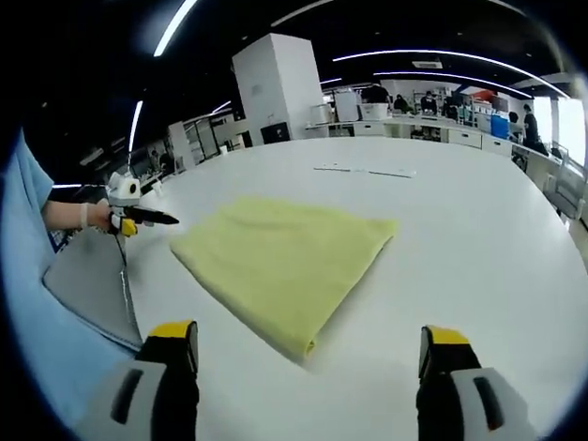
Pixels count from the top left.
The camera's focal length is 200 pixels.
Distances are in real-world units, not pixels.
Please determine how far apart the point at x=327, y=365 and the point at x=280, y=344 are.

About 4.5 cm.

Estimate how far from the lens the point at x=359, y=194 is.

About 36.6 cm.

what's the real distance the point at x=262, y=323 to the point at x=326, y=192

About 29.6 cm.

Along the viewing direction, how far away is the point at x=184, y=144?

About 511.4 cm.

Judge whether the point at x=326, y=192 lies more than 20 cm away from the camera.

Yes.

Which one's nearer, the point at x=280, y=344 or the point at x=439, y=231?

The point at x=280, y=344.

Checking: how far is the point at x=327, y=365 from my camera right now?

About 12.2 cm.

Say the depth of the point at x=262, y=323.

About 17.0 cm.

